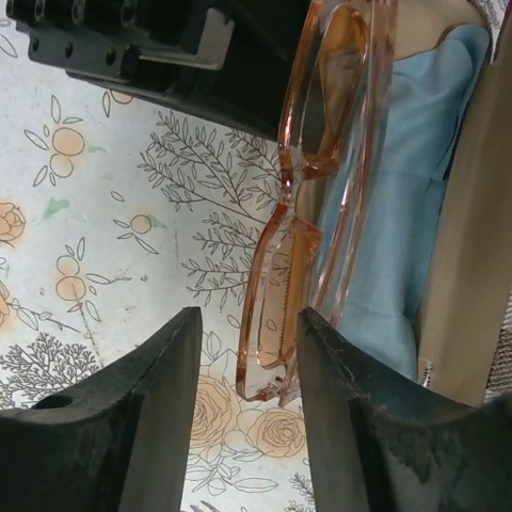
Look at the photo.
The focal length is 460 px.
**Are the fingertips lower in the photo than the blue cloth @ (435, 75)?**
yes

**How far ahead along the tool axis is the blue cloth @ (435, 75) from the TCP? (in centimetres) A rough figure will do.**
8 centimetres

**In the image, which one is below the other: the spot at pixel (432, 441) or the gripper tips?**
the spot at pixel (432, 441)

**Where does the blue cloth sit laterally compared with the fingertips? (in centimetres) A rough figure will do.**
7 centimetres to the right

